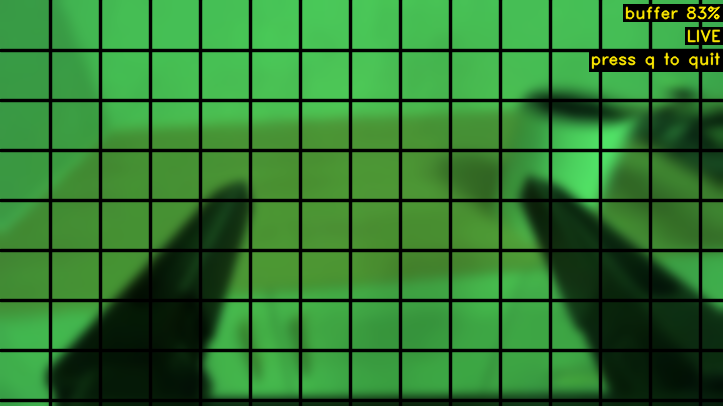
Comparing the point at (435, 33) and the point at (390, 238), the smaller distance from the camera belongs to the point at (390, 238).
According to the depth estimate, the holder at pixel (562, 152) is 49.7 cm from the camera.
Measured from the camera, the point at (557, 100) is 56.3 cm away.
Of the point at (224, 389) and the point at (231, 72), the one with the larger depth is the point at (231, 72).
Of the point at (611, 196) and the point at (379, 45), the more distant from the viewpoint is the point at (379, 45).
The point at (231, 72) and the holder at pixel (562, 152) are 77.3 cm apart.
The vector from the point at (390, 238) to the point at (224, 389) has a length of 42.9 cm.
